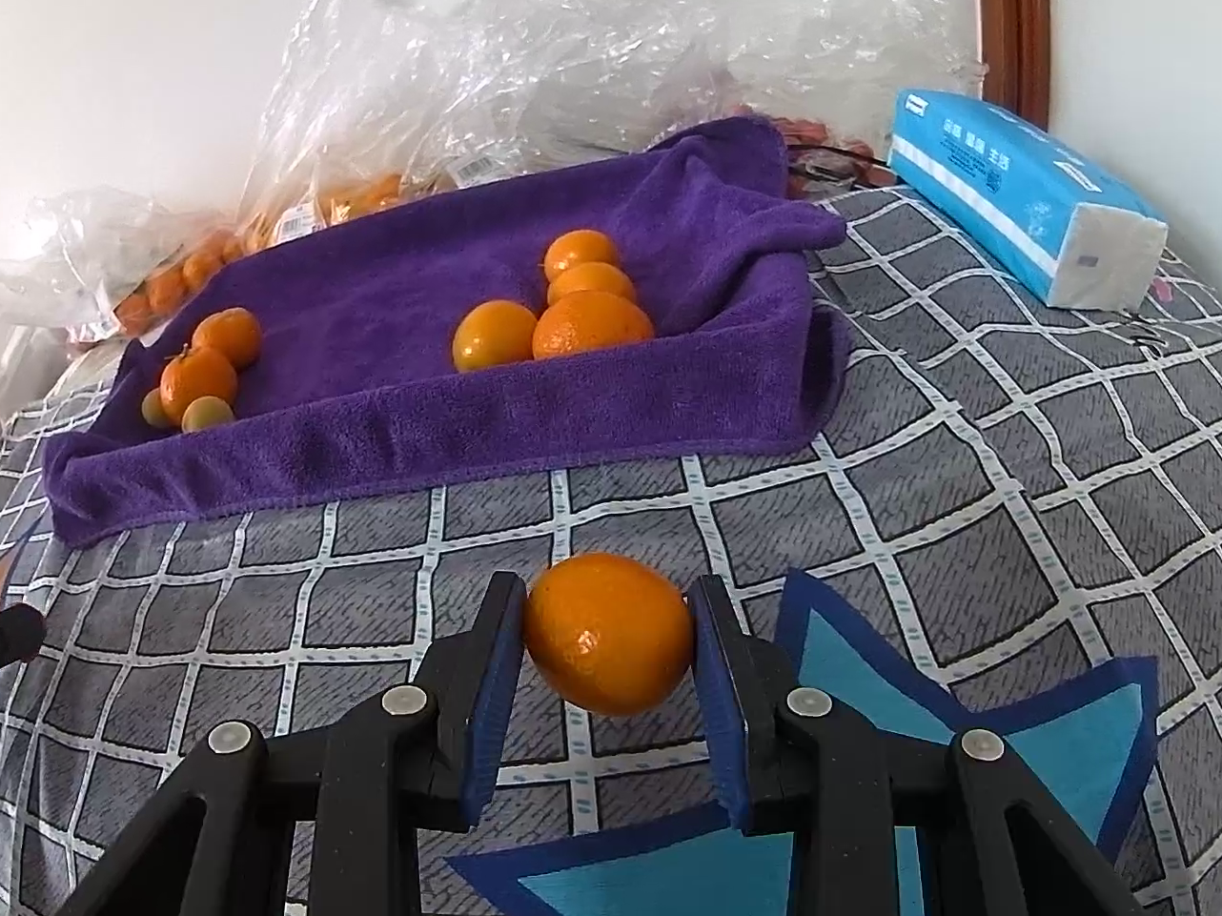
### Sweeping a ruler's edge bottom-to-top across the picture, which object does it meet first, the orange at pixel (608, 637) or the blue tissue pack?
the orange

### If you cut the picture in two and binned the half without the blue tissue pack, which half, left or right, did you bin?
left

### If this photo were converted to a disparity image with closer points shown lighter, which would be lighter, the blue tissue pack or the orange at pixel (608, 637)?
the orange

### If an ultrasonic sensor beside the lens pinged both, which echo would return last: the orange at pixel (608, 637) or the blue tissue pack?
the blue tissue pack

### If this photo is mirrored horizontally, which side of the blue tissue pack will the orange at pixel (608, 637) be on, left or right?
right

